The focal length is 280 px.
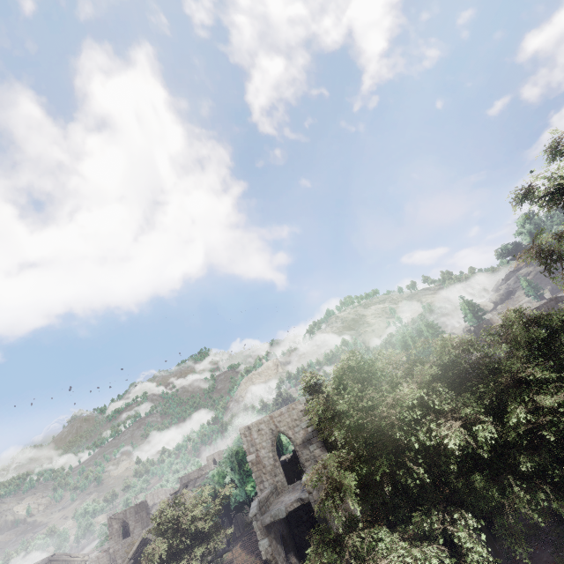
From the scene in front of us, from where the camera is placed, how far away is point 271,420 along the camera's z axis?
2320 centimetres

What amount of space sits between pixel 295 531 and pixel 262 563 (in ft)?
19.7

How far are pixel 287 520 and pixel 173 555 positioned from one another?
333 inches

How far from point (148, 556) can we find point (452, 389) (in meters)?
23.9

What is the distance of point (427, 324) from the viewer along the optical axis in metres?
58.8

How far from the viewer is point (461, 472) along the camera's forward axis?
28.9 feet

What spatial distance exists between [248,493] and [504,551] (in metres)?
24.7

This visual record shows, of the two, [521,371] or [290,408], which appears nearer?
[521,371]

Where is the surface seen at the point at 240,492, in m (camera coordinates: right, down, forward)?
(-4.41, 22.15, 29.72)

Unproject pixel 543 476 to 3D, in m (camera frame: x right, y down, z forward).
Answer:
(7.62, 5.66, 8.22)

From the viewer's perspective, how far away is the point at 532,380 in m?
7.66

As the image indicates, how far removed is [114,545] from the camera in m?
49.2

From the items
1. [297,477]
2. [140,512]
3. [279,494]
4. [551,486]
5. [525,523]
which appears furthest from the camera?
[140,512]

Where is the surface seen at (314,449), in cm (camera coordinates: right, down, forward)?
(249, 1298, 2180)

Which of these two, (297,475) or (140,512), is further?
(140,512)

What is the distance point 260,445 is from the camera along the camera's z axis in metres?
22.6

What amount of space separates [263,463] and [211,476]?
14768 mm

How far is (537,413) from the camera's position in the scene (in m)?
7.73

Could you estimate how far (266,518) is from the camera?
15945mm

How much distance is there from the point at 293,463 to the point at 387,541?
1976 cm

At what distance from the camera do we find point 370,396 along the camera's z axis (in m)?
10.7

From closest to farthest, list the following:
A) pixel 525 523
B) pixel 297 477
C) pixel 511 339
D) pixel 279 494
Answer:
pixel 511 339
pixel 525 523
pixel 279 494
pixel 297 477
